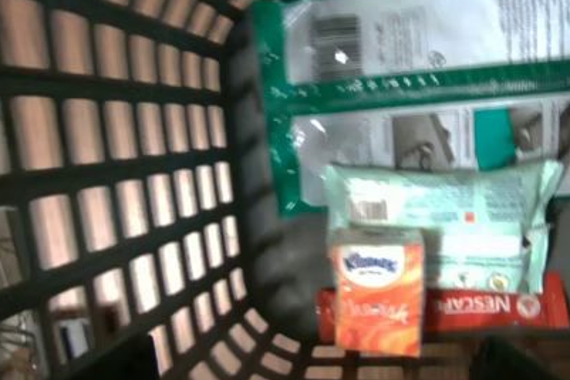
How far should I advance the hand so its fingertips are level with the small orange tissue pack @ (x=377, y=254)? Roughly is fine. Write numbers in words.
Fifteen centimetres

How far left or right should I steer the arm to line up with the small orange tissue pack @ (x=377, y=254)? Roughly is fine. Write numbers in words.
Right by four centimetres

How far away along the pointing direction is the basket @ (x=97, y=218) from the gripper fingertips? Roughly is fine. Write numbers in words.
Nine centimetres

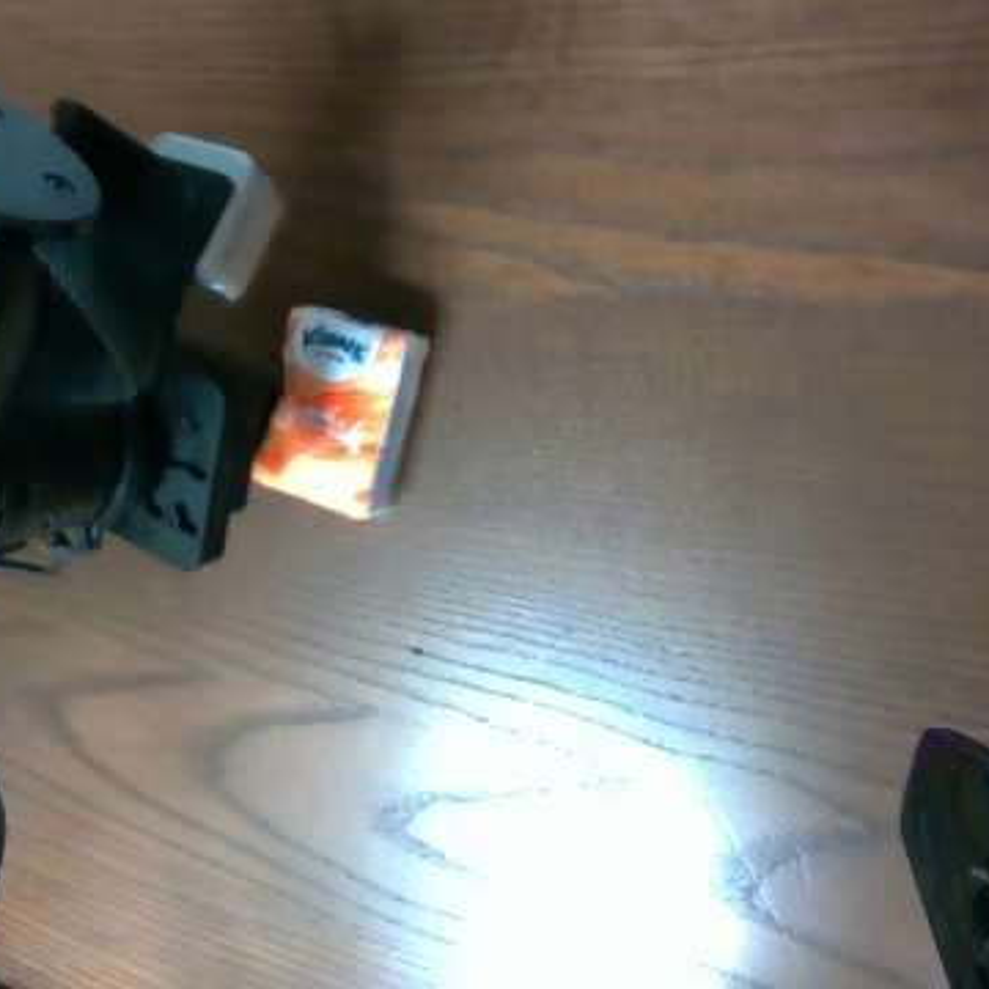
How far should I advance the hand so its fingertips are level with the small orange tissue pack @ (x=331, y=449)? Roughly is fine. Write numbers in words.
Twenty-five centimetres

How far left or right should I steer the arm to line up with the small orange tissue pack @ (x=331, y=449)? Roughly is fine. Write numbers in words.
Left by four centimetres

